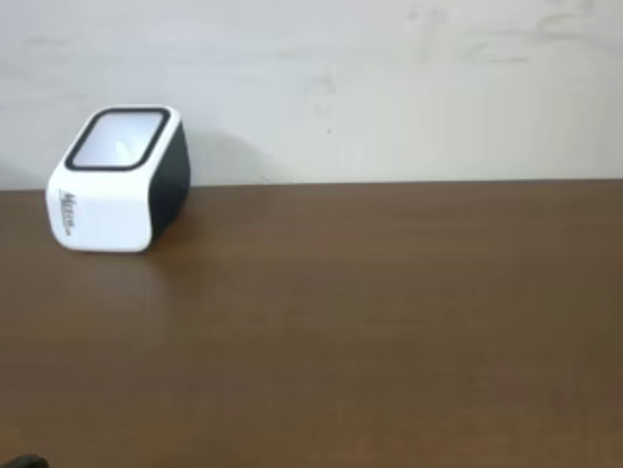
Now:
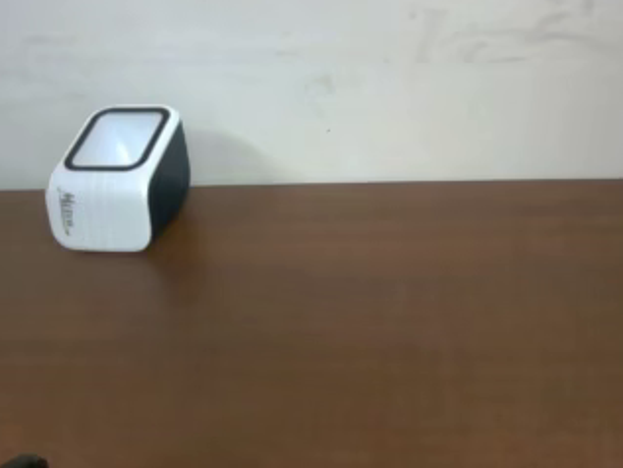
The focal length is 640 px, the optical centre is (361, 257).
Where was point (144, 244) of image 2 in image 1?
[145, 245]
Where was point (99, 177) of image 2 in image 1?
[99, 178]
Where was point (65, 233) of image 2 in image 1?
[66, 233]
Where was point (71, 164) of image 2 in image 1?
[72, 164]
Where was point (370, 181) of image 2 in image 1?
[371, 182]
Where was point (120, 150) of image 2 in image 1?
[121, 150]
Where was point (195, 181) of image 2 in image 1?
[196, 181]
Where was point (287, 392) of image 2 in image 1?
[289, 392]
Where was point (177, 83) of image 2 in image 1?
[178, 83]
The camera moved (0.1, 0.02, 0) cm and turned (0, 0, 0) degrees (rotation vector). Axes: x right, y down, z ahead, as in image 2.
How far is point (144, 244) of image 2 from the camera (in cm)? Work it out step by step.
In image 1: (145, 245)
Lens distortion: small
Without the rotation = (145, 245) rotated by (0, 0, 0) degrees = (145, 245)
Parallax in x = 145 - 144 = 1 px, too small to triangulate
Depth by eye ≈ 52.1 cm
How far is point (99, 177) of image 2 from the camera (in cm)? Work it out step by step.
In image 1: (99, 178)
Lens distortion: small
Without the rotation = (99, 178) rotated by (0, 0, 0) degrees = (99, 178)
Parallax in y = 178 - 177 = 1 px, too small to triangulate
Depth by eye ≈ 50.8 cm
